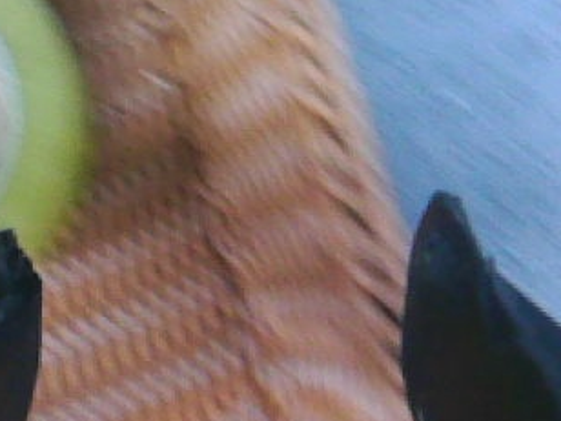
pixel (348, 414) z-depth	233 mm
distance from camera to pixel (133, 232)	263 mm
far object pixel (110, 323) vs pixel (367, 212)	pixel (110, 323)
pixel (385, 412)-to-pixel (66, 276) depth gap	43 mm
